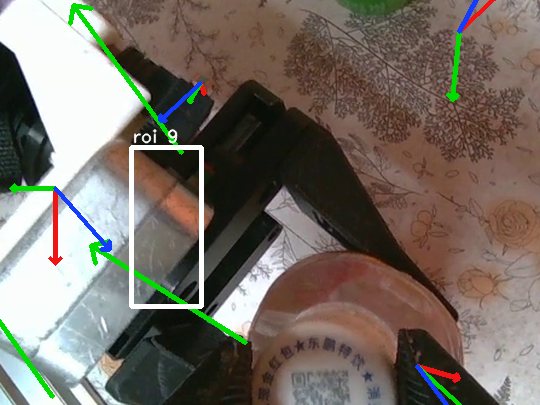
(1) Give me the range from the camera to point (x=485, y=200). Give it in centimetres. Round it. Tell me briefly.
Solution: Depth: 26 centimetres.
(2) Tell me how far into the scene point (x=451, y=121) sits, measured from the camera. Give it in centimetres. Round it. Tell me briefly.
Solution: Close to 27 centimetres.
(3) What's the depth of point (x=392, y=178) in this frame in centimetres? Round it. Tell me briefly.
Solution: Point (x=392, y=178) sits about 28 centimetres away.
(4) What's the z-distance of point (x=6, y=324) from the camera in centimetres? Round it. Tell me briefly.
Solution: Estimated at 8 centimetres.
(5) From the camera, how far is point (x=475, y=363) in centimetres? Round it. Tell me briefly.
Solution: 25 centimetres from the camera.
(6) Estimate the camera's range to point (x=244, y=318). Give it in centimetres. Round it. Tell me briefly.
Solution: I'd estimate 30 centimetres.
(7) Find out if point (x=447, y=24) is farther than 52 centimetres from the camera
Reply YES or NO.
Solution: NO
